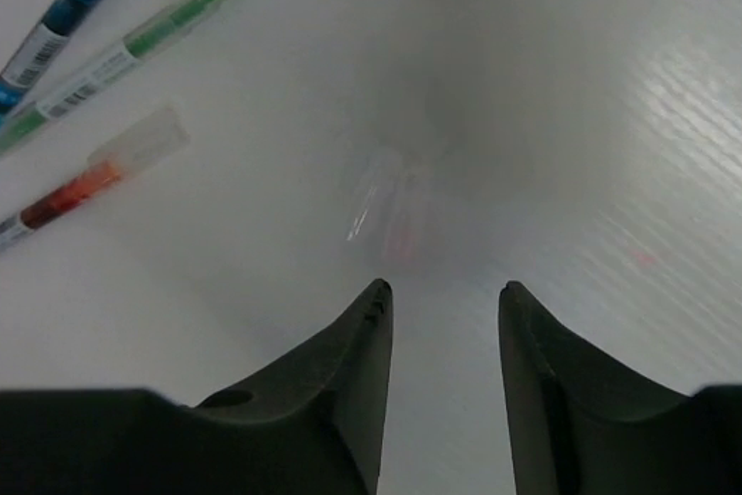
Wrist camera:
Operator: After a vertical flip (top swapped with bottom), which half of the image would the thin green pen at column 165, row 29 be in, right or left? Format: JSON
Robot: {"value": "left"}
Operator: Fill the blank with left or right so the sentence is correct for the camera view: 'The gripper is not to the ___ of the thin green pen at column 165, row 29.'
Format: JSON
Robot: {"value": "left"}
